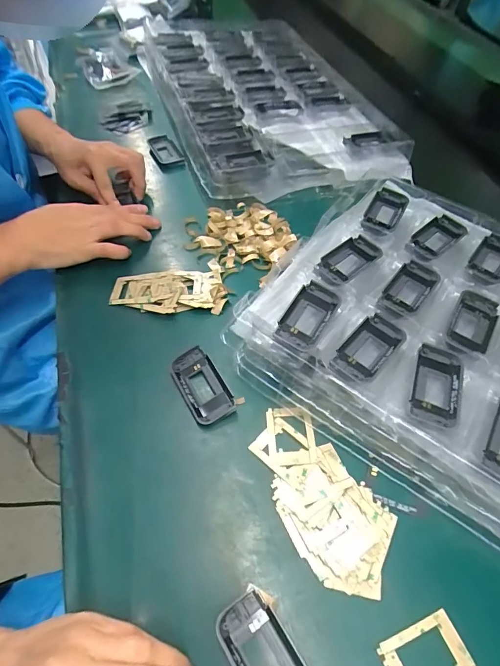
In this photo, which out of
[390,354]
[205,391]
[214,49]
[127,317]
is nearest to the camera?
[390,354]

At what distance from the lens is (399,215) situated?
17.11 inches

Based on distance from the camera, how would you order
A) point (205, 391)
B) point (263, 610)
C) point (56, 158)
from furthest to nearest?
point (56, 158)
point (205, 391)
point (263, 610)

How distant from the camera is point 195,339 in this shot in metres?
0.383

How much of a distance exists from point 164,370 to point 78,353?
0.295 feet

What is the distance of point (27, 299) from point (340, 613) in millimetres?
486

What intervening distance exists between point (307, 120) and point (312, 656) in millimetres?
634

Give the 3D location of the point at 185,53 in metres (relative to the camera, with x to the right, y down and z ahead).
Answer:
(-0.111, -0.483, 0.669)

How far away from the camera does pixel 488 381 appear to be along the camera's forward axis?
0.317 meters

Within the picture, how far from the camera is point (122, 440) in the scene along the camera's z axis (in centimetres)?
33.7

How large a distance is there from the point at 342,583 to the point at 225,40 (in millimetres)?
843

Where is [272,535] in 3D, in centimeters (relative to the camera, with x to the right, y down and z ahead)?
(1.7, 15.3, 29.4)

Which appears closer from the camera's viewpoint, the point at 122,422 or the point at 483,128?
the point at 122,422

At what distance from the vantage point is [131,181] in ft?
1.688

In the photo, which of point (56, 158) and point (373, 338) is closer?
point (373, 338)

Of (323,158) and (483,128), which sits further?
(483,128)

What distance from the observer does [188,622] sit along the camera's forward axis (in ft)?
0.873

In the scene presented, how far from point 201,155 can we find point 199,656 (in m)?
0.539

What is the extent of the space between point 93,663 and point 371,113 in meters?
0.702

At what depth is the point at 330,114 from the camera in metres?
0.600

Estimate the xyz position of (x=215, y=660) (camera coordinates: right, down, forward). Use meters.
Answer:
(-0.023, 0.214, 0.254)

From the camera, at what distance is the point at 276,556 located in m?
0.286

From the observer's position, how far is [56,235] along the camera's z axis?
417 millimetres
